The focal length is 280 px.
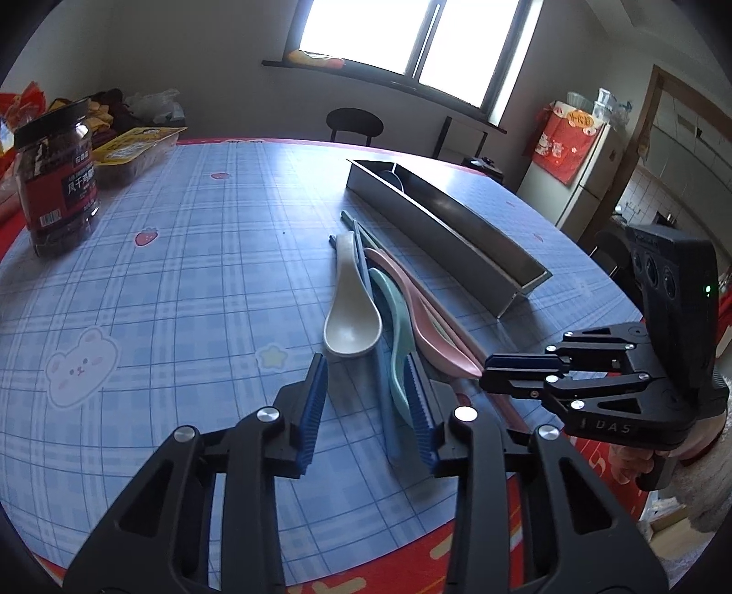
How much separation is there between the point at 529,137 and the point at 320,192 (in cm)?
208.7

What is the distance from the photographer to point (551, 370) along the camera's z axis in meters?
0.139

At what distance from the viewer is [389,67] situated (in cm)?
114.8

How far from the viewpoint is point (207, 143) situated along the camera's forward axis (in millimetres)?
416

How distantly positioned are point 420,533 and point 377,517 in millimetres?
24

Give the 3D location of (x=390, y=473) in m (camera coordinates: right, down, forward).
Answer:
(0.013, 0.093, 0.123)

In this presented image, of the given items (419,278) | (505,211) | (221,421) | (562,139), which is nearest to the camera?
(221,421)

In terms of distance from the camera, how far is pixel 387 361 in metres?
0.165

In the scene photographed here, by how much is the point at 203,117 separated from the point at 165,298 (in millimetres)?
1154

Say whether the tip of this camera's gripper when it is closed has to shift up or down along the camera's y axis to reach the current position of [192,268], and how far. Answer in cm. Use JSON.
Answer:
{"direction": "up", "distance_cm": 5.4}

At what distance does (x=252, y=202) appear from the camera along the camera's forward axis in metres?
0.283

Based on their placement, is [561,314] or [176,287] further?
[561,314]

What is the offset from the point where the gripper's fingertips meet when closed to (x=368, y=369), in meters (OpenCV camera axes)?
(0.002, 0.012, 0.039)

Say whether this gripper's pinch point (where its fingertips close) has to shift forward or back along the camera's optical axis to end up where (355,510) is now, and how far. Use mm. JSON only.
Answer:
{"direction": "back", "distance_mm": 26}

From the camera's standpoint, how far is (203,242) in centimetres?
21.4

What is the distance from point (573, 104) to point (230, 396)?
7.683 feet

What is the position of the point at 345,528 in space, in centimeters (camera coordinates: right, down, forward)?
(-1.0, 10.9, 9.6)

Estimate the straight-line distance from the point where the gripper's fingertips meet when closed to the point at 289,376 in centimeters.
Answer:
4.9

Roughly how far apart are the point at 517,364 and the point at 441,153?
1651mm

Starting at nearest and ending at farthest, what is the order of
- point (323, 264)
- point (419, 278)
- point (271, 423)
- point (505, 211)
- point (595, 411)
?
point (271, 423) → point (595, 411) → point (323, 264) → point (419, 278) → point (505, 211)

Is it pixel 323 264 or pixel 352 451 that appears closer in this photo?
pixel 352 451

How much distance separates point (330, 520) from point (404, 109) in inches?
61.69

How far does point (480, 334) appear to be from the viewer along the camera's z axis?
0.725ft

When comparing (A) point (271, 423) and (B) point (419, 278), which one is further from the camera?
(B) point (419, 278)

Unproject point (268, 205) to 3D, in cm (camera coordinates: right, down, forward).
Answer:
(-10.6, -9.6, 28.5)

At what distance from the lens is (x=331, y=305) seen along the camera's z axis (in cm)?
19.2

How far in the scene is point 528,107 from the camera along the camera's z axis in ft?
4.685
